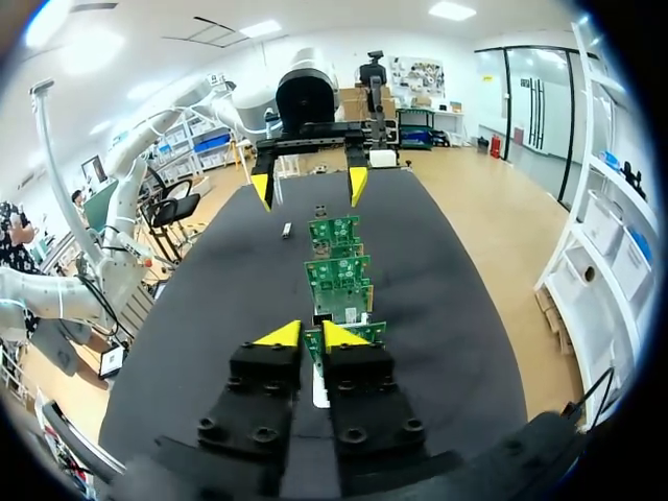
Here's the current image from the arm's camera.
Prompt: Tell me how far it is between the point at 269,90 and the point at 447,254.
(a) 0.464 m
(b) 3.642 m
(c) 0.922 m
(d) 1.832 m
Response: a

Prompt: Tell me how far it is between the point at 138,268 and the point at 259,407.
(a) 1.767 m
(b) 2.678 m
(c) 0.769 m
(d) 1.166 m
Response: c

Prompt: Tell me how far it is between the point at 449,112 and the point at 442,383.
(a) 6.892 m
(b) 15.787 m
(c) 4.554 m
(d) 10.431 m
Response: c

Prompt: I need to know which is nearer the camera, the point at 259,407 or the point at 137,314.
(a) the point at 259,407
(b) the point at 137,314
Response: a

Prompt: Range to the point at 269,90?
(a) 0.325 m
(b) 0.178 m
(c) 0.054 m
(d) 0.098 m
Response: a

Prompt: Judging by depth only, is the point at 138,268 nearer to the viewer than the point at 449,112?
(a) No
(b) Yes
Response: b

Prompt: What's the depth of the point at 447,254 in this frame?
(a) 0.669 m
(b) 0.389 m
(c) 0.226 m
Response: b

